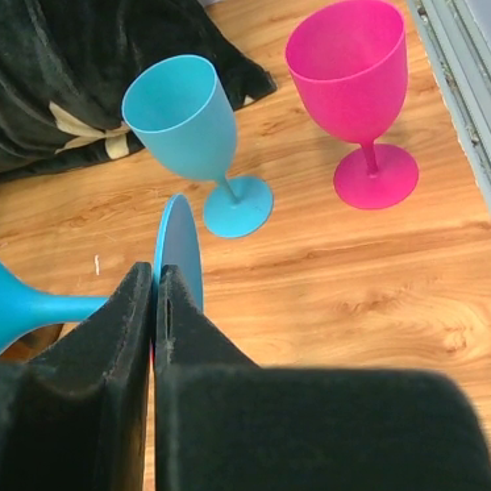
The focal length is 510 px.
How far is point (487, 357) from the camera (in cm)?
35.9
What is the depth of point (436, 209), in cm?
43.5
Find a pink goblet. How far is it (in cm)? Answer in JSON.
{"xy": [345, 51], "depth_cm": 40.4}
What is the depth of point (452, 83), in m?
0.531
